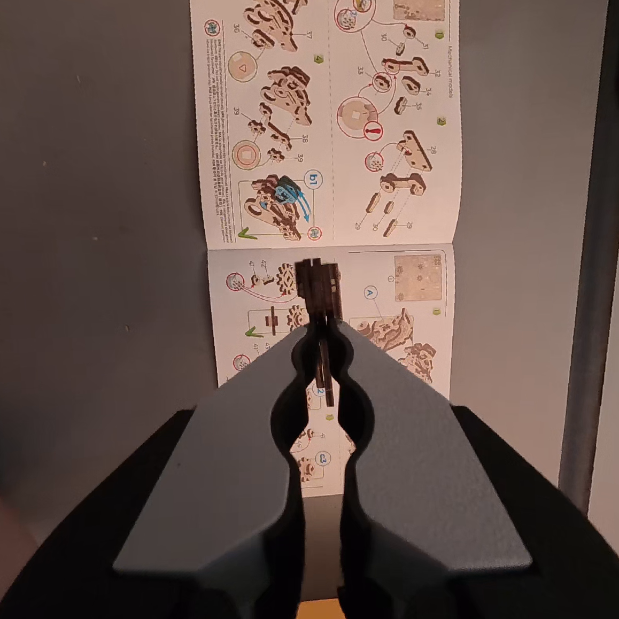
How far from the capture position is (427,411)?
0.092 meters

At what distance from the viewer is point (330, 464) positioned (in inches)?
10.17

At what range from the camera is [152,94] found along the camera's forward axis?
24.6 centimetres

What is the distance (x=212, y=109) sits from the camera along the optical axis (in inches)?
9.60

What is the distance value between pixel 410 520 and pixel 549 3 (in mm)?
297

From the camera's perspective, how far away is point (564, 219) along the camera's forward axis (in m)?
0.260

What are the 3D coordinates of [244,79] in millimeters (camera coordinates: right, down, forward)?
(-32, -116, 245)

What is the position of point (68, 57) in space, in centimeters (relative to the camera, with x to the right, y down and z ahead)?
(-12.0, -12.2, 24.3)

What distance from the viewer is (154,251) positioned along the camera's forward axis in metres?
0.249

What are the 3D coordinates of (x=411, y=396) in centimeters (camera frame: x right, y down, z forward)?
(2.4, 2.1, 9.7)

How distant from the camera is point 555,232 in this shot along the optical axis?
260 mm

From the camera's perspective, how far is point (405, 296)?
25.3 centimetres

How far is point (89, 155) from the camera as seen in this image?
0.804 feet
